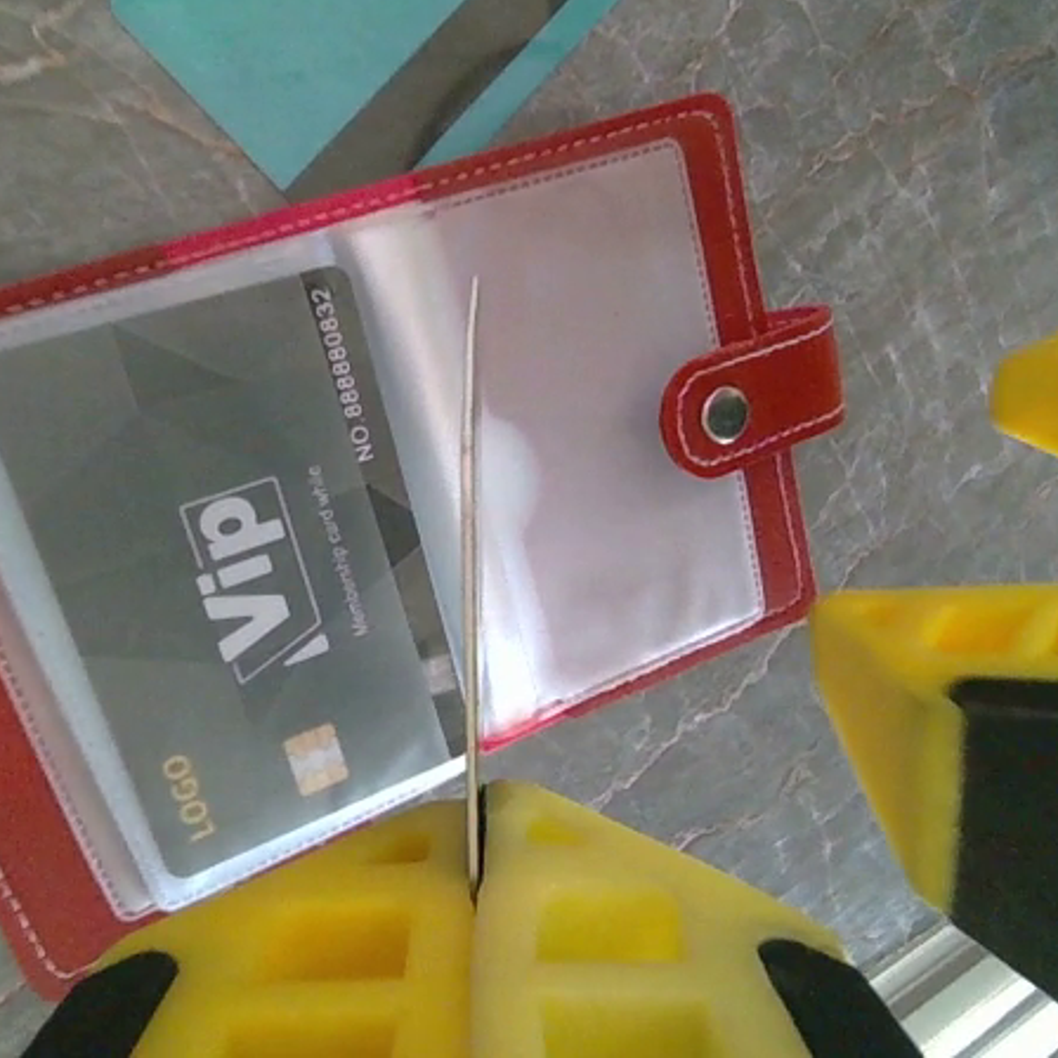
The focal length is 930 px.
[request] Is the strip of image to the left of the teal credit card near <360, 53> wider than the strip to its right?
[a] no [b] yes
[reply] a
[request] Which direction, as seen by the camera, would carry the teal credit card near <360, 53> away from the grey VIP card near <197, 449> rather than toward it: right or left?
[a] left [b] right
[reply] b
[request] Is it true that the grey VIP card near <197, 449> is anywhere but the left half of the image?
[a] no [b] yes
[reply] a
